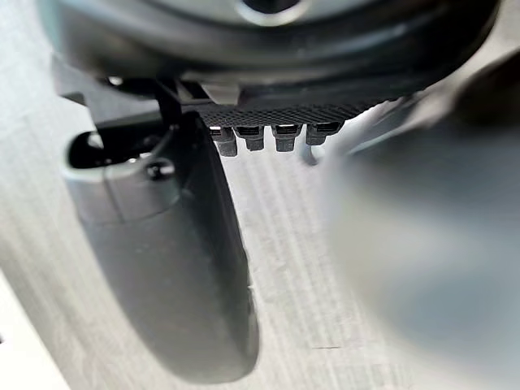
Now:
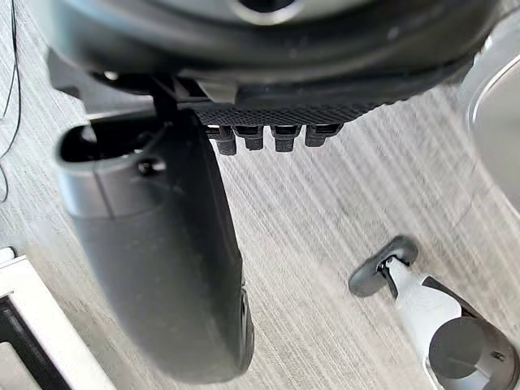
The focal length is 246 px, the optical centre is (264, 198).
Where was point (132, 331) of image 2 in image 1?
on the gripper
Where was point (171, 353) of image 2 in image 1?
on the gripper
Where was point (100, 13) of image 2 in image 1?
on the gripper
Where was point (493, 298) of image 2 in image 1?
[332, 312]
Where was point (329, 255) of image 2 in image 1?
hidden
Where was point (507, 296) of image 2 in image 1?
[341, 313]
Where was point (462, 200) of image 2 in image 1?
[324, 236]
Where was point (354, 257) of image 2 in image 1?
hidden
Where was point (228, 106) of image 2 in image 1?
on the gripper
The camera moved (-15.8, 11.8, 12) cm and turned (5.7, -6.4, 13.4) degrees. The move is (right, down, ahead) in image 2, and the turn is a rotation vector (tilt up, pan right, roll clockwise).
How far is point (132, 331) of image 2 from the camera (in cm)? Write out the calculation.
Match in image 1: it moves with the camera, so can't triangulate
Estimated depth ~ 6.1 cm
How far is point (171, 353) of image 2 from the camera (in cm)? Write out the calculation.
Match in image 1: it moves with the camera, so can't triangulate
Estimated depth ~ 6.4 cm
